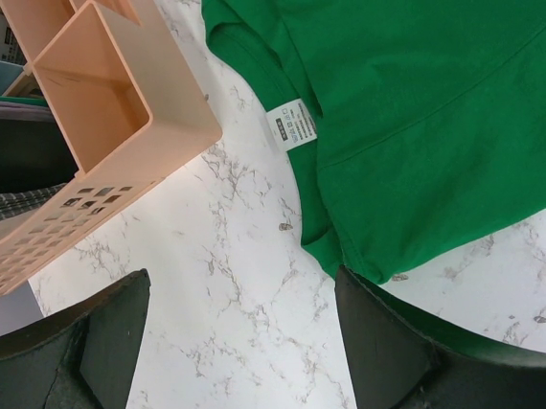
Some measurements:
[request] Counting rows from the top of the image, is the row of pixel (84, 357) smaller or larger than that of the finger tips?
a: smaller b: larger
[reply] b
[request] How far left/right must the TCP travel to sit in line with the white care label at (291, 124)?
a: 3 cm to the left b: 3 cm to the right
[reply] b
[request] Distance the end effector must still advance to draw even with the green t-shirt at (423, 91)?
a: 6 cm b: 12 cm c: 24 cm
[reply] b
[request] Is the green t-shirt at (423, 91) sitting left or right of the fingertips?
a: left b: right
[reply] b
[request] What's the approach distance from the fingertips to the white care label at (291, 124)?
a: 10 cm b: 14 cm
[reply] b
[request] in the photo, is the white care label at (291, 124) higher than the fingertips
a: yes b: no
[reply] a
